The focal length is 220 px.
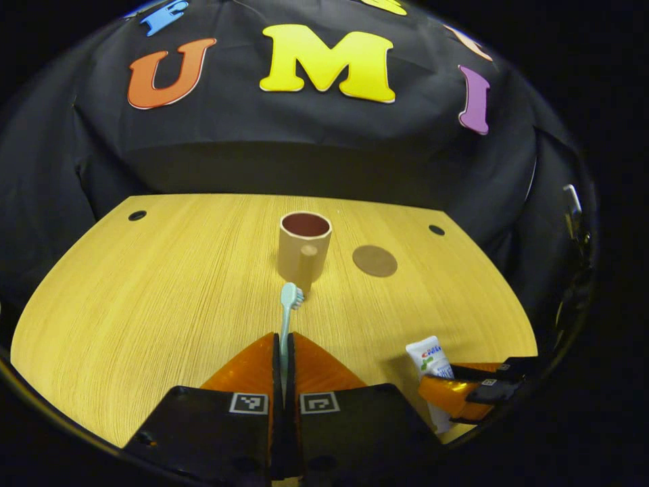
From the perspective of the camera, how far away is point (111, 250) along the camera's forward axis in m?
0.28

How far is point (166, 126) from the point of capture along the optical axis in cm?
39.9

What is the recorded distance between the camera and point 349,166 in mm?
565

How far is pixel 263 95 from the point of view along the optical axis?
433mm

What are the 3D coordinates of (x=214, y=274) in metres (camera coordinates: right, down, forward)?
(-0.173, 0.057, 0.307)

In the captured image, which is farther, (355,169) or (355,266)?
(355,169)

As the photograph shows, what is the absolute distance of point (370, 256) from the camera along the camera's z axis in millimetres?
412

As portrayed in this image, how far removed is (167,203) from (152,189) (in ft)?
0.43

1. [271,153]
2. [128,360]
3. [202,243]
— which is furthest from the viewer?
[271,153]

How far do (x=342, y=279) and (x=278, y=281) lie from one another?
10.3 centimetres

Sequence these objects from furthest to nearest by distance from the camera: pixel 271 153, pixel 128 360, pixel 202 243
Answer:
1. pixel 271 153
2. pixel 202 243
3. pixel 128 360

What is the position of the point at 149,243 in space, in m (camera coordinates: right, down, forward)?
(-0.351, -0.003, 0.332)

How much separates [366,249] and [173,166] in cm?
58.9

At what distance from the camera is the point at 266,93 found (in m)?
0.43

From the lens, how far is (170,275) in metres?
0.28

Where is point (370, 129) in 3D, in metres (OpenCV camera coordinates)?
(0.135, -0.340, 0.495)

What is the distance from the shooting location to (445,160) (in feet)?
1.88

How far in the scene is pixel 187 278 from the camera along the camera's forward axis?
286 mm

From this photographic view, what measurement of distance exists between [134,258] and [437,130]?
0.83m

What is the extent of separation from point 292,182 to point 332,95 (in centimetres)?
30.4

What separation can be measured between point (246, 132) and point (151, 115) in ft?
1.00

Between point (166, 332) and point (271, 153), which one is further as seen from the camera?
point (271, 153)

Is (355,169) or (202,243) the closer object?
(202,243)
